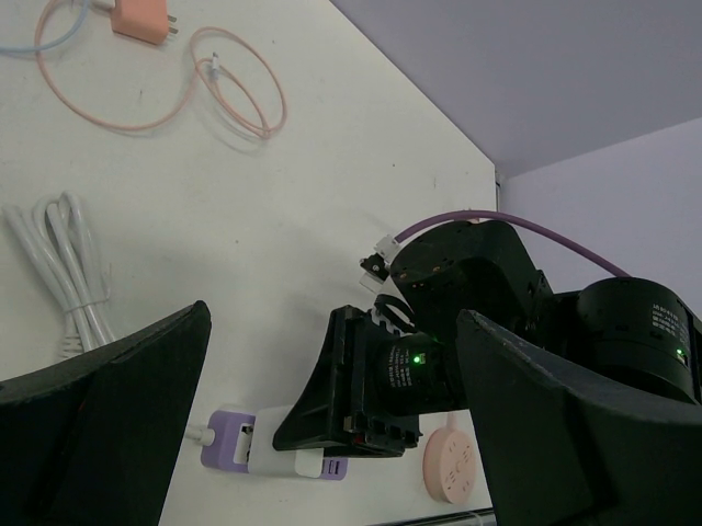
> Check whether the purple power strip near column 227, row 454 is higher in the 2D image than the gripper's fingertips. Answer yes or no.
no
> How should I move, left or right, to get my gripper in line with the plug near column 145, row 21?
left
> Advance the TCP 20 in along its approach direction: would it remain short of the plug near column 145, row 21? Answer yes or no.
no
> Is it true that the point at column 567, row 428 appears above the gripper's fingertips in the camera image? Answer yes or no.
no
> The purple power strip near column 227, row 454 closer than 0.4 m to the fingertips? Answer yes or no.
yes
